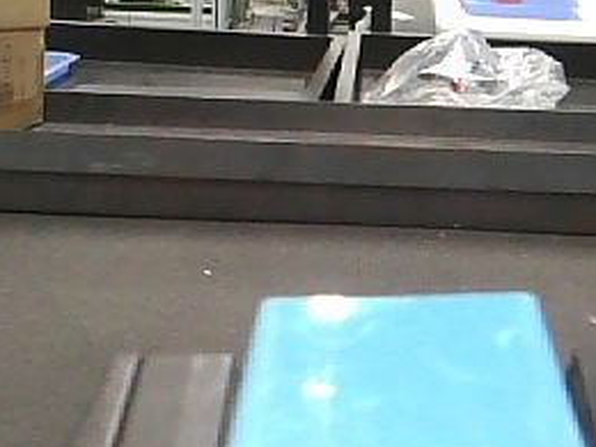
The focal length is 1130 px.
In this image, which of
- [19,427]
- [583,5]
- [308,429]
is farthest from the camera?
[583,5]

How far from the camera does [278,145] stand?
980 mm

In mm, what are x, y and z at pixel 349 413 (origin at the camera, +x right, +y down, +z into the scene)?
(4, 15, 93)

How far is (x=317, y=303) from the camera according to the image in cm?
10.8

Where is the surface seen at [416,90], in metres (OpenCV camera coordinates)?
(0.176, -0.199, 1.687)

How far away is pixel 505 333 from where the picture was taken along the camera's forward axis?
10.3 cm

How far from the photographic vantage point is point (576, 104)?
66.44 inches

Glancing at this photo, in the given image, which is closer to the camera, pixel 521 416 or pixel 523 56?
pixel 521 416

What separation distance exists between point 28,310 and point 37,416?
14.9 centimetres

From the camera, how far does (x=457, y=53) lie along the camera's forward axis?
5.617ft

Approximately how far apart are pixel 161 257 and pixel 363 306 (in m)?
0.837

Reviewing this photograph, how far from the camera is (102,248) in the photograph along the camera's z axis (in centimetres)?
95.7

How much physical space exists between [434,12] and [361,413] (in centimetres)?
220.2

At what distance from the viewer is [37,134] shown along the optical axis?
99.8cm

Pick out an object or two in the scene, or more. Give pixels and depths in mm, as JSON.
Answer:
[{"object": "light blue block", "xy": [404, 432], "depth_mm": 91}]

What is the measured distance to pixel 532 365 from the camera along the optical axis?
0.325ft

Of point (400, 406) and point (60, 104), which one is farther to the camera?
point (60, 104)

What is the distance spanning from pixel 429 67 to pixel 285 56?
0.245 metres
